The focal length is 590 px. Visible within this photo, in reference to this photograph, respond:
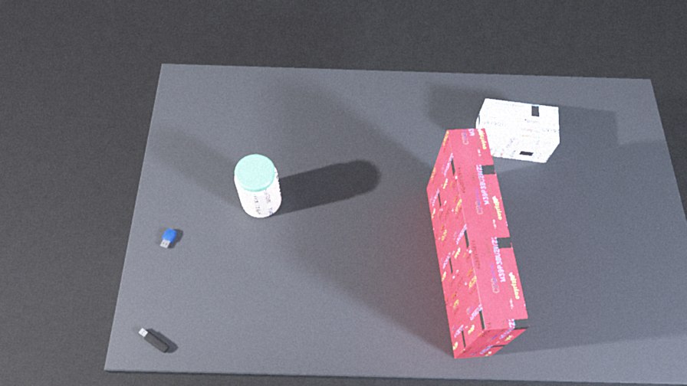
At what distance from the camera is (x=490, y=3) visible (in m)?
2.230

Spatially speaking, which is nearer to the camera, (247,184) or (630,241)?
(247,184)

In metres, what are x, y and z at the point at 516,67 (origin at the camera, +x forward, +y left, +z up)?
(2.103, -0.612, 0.447)

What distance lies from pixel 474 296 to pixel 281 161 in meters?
0.437

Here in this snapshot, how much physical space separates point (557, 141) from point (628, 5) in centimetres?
156.4

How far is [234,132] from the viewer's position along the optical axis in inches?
42.22

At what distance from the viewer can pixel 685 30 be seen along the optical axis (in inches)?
86.53

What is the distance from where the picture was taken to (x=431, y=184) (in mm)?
993

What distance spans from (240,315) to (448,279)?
1.078ft

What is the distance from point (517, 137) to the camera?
100.1cm

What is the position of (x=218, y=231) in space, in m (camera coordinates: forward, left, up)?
(0.988, 0.207, -0.064)

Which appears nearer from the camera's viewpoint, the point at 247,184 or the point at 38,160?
the point at 247,184

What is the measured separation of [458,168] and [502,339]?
0.241m

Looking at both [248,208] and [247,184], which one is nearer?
[247,184]

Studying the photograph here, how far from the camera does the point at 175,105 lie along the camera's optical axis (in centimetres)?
109.4

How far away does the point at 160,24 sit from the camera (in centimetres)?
214.4

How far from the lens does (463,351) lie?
33.64 inches
